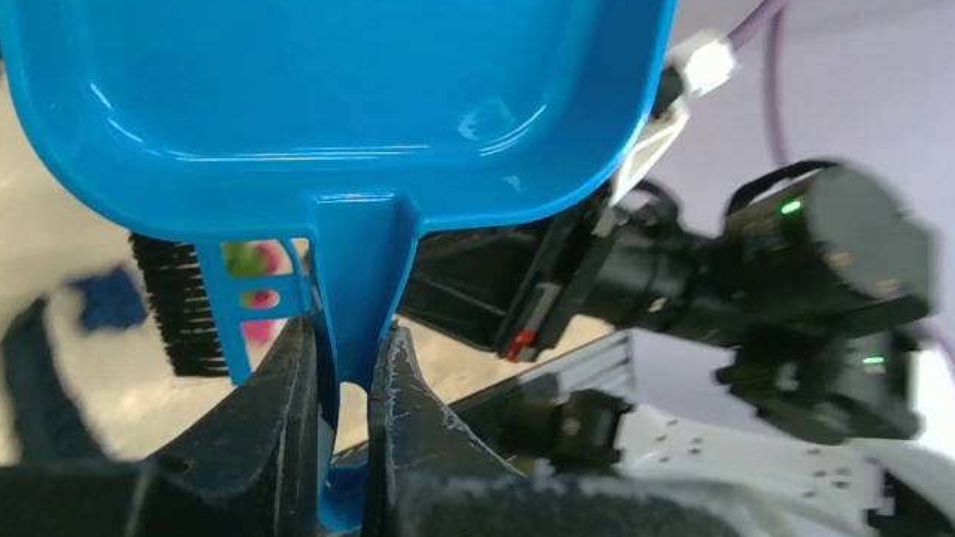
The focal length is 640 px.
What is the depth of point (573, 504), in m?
0.034
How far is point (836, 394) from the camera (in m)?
0.292
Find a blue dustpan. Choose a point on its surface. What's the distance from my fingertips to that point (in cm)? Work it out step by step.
Where the fingertips would meet: pixel (349, 331), depth: about 14.8 cm
Blue dustpan: pixel (333, 48), depth: about 12.8 cm
Forward = object depth - fingertip depth = 12.8 - 14.8 = -2.0 cm
Right of the fingertips: about -0.2 cm
Down from the fingertips: about -6.0 cm
Straight-line distance = sqrt(forward^2 + right^2 + down^2) = sqrt((-2.0)^2 + (-0.2)^2 + (-6.0)^2) = 6.3 cm
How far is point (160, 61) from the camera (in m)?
0.123
